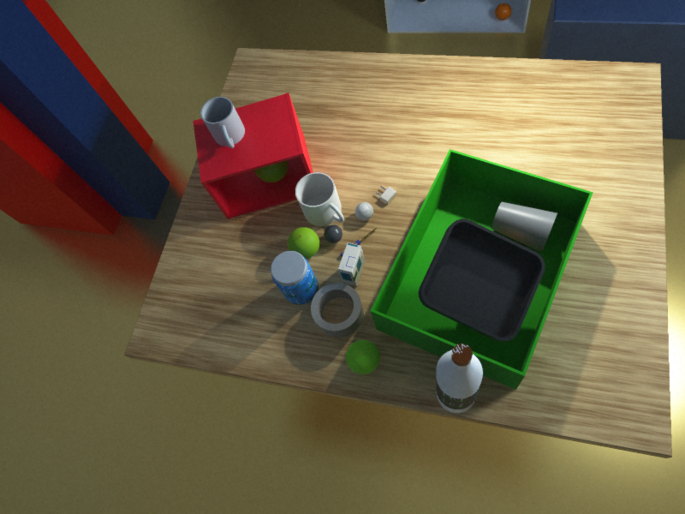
Query: Does the cup at (524, 224) fall at a range of less than 2.5 metres from the camera?
Result: Yes.
Query: Compute the depth of the mug at (225, 128) in camera coordinates.
Result: 1.14 metres.
Query: I'd like to know the distance between the cup at (524, 224) and the box at (352, 264).
Result: 0.36 metres.
Query: what depth is point (254, 456) at
Result: 1.85 metres.
Query: Need to know if the box at (352, 264) is further from the camera than point (155, 228).
Result: No.
Query: What depth does the camera see point (604, 44) at?
Result: 1.77 metres.
Query: Which one is closer up, point (467, 217) or point (61, 86)?
Result: Point (467, 217).
